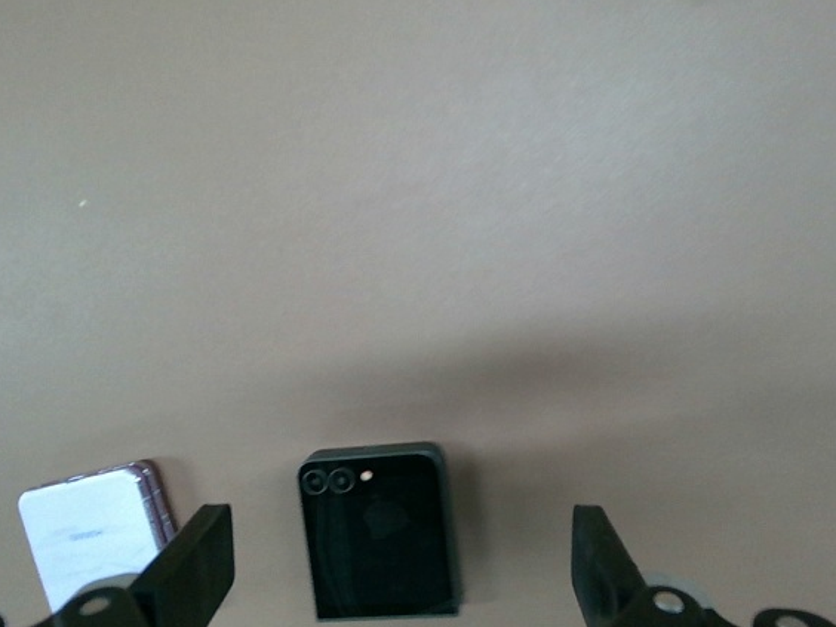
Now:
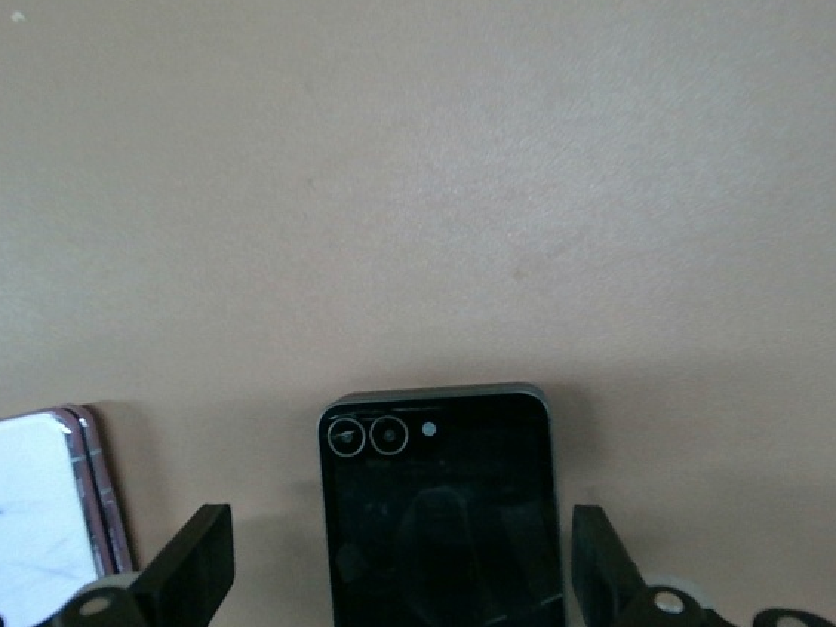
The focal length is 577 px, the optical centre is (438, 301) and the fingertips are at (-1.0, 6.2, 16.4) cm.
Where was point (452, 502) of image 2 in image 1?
[383, 521]
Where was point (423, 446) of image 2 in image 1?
[363, 486]
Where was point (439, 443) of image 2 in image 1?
[373, 484]
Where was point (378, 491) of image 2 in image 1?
[337, 515]
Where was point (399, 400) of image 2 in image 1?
[346, 459]
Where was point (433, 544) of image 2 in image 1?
[373, 548]
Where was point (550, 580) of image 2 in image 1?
[444, 568]
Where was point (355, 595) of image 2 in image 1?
[326, 581]
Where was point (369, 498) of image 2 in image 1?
[332, 520]
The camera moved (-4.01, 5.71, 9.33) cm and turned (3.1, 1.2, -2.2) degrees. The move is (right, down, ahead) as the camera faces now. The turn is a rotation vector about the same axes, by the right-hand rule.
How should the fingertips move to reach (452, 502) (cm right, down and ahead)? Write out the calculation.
In image 1: (383, 521)
Lens distortion: small
Without the rotation = (383, 521) rotated by (-3.1, -1.2, 2.2) degrees = (360, 556)
Shift in x = 360 - 452 = -92 px
Pixels from centre = 360 - 438 = -78 px
Depth = (focal length · move right - pixels from centre · move ahead) / shift = (577 · (-4.01) - (-78) · 9.33) / (-92) = (-2313.77 - (-727.74)) / (-92) = -1586.03 / (-92) = 17.2 cm
Right of the camera = (x - centre x) · depth / focal length = (452 - 438) · 17.2 / 577 = 0.4 cm
Down from the camera = (y - centre y) · depth / focal length = (502 - 301) · 17.2 / 577 = 6.0 cm
Offset = (right, down, depth) - fingertips = (0.4, 6.0, 17.2) - (-1.0, 6.2, 16.4) = (1.4, -0.2, 0.8) cm
Is that point where the fingertips would close? maybe
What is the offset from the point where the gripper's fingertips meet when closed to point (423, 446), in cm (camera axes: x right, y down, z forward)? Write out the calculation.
In image 1: (363, 486)
Lens distortion: small
Without the rotation = (363, 486) rotated by (-3.1, -1.2, 2.2) degrees = (341, 518)
Shift in x = 341 - 423 = -82 px
Pixels from centre = 341 - 438 = -97 px
Depth = (focal length · move right - pixels from centre · move ahead) / shift = (577 · (-4.01) - (-97) · 9.33) / (-82) = (-2313.77 - (-905.01)) / (-82) = -1408.76 / (-82) = 17.2 cm
Right of the camera = (x - centre x) · depth / focal length = (423 - 438) · 17.2 / 577 = -0.4 cm
Down from the camera = (y - centre y) · depth / focal length = (446 - 301) · 17.2 / 577 = 4.3 cm
Offset = (right, down, depth) - fingertips = (-0.4, 4.3, 17.2) - (-1.0, 6.2, 16.4) = (0.6, -1.9, 0.8) cm
Is that point where the fingertips would close? no
